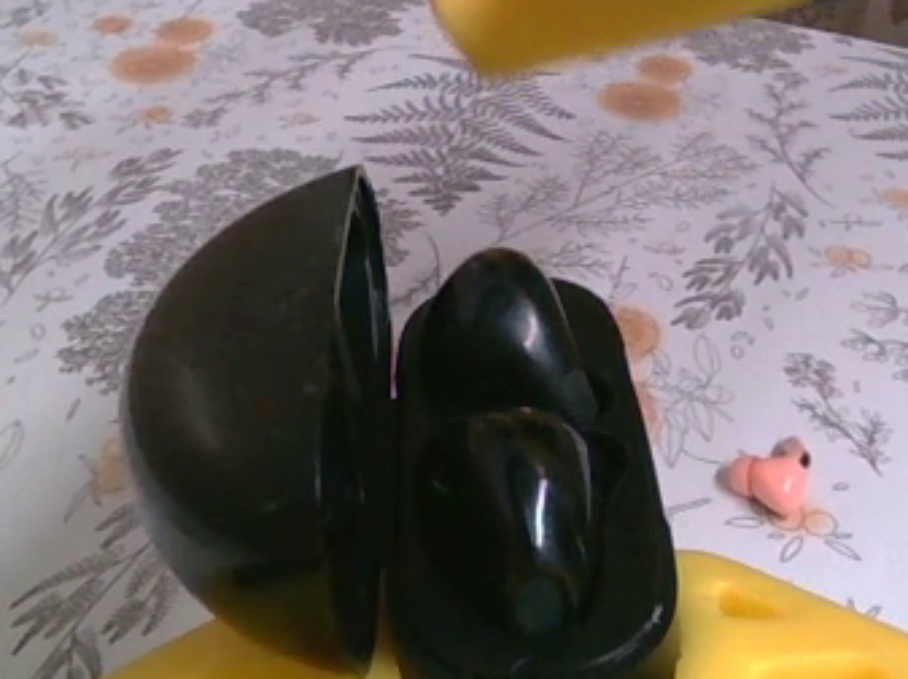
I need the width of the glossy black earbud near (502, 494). Somewhere near 1.2 centimeters.
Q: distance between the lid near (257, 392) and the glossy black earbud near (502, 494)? 1.7 centimeters
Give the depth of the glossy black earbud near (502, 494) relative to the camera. It's roughly 6.7 centimeters from the lens.
